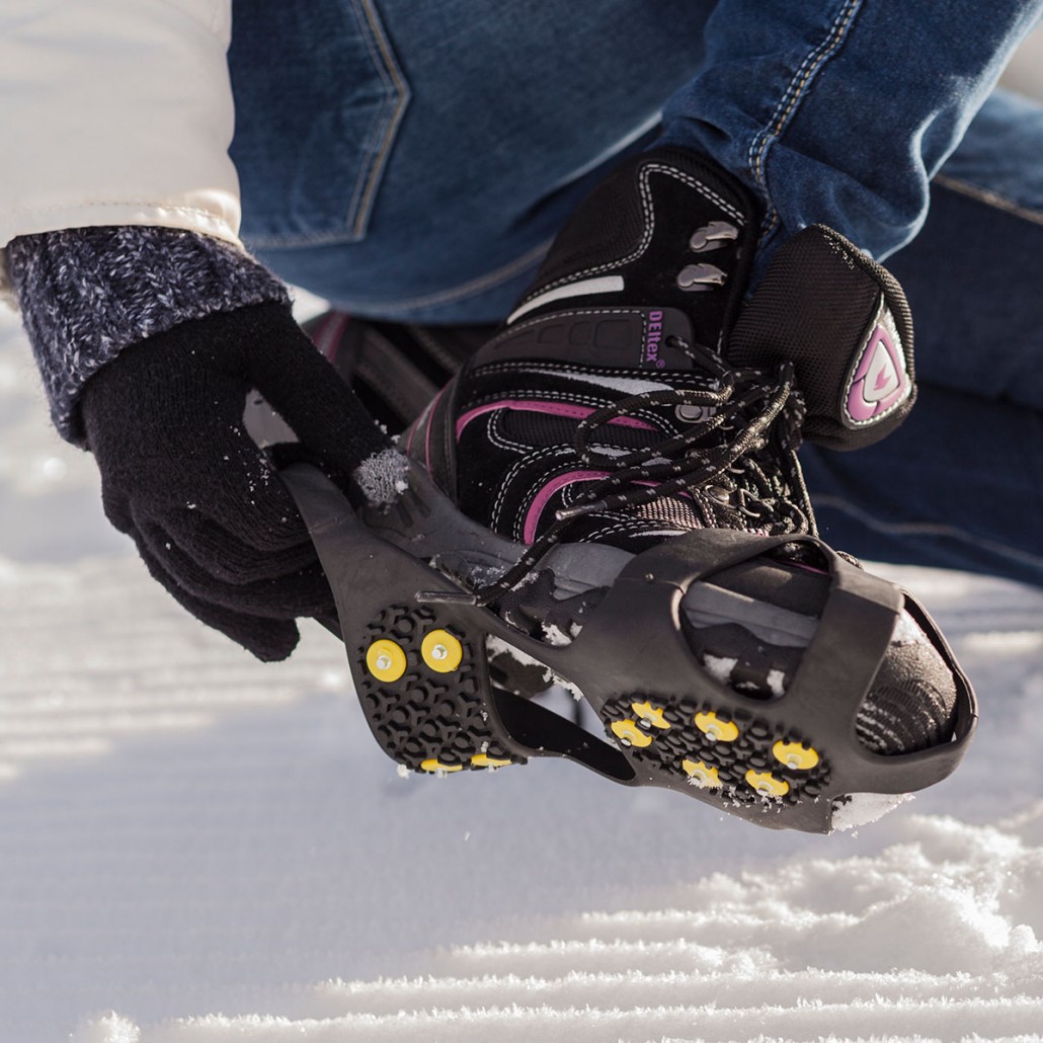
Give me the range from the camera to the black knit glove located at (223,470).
54.4 cm
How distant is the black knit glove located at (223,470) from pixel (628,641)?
16.0 cm
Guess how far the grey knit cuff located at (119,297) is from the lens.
54.4 cm
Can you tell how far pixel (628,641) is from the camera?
49.2 cm
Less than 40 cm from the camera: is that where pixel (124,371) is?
no
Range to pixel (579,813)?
71.3 cm
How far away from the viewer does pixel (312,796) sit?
73.2 cm
